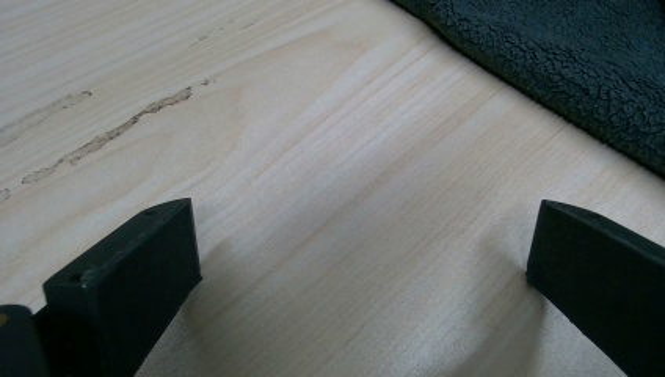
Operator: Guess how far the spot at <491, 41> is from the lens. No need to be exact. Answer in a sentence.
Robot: The camera is separated from the spot at <491, 41> by 13cm.
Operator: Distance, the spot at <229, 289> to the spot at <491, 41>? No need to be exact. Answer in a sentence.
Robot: The Euclidean distance from the spot at <229, 289> to the spot at <491, 41> measures 13cm.
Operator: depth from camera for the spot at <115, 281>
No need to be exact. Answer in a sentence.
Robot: From the viewpoint of this photo, the spot at <115, 281> is 6cm away.
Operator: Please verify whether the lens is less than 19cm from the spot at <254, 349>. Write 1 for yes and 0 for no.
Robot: 1
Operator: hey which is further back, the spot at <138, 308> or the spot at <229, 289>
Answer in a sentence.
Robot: Checking the spot at <138, 308> against the spot at <229, 289>, the farther from the camera turns out to be the spot at <229, 289>.
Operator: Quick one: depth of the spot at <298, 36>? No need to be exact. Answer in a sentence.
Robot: Seen from the camera, the spot at <298, 36> lies at a depth of 14cm.
